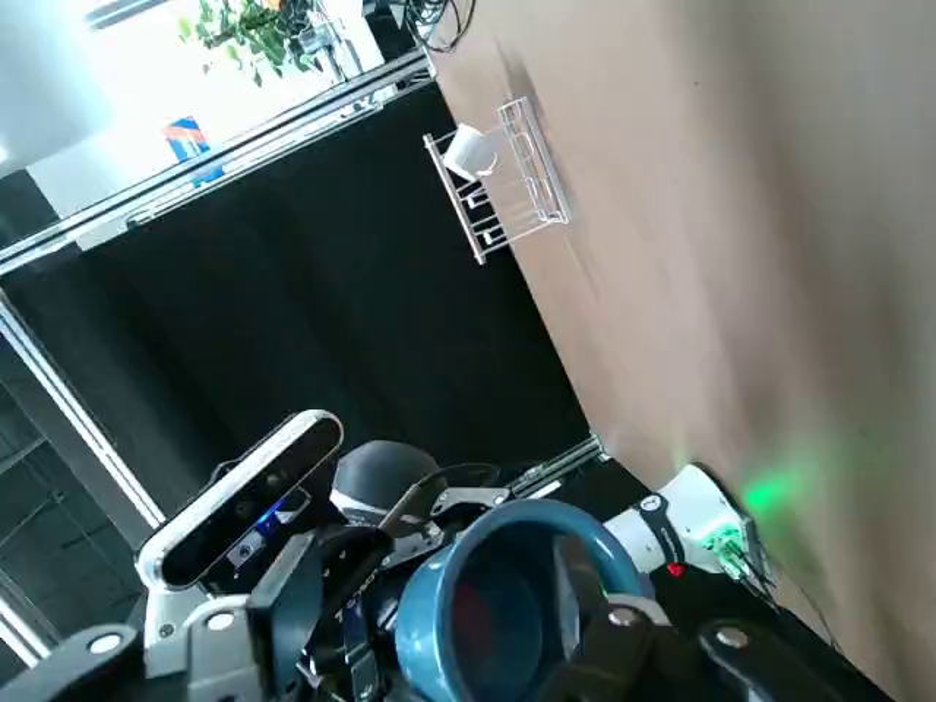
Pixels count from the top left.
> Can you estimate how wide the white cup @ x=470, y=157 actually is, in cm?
Somewhere near 8.2 centimeters.
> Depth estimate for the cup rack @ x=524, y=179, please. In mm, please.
Roughly 1131 millimeters.
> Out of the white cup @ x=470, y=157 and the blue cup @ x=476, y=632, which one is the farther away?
That would be the white cup.
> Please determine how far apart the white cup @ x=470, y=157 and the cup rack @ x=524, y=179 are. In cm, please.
It's about 20.8 centimeters.
